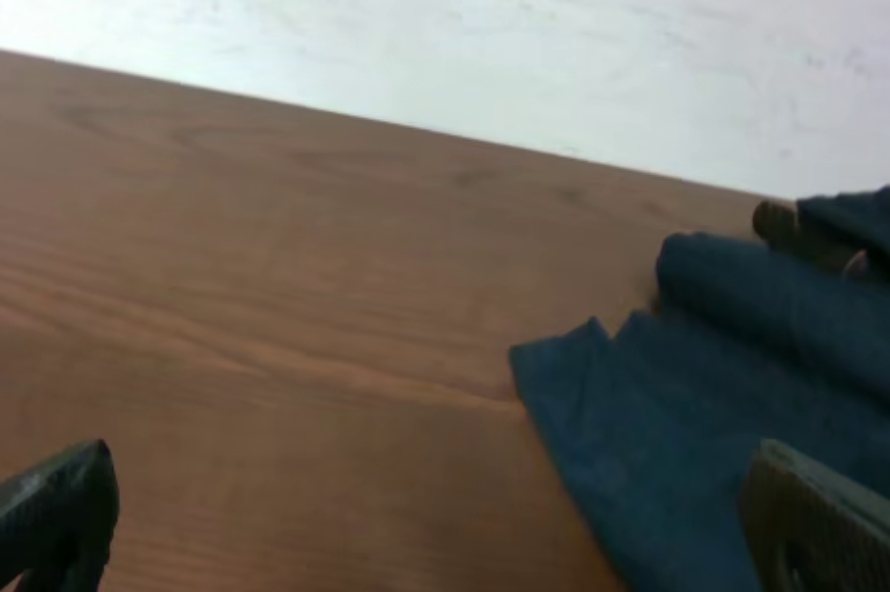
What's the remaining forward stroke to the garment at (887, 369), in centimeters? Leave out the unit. 19
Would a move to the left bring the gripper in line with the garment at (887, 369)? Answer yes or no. No
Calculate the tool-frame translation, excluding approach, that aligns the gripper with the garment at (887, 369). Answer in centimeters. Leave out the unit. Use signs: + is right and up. 22, -11
